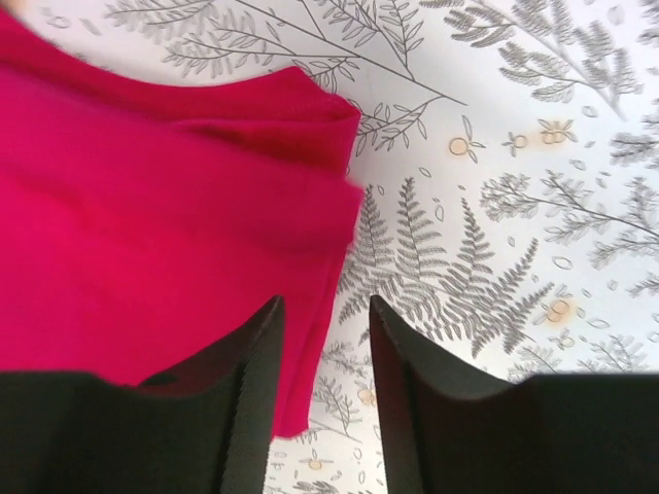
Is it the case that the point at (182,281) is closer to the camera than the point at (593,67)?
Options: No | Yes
No
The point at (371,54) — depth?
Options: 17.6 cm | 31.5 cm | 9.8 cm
17.6 cm
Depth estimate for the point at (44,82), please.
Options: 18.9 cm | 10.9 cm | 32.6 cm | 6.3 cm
18.9 cm
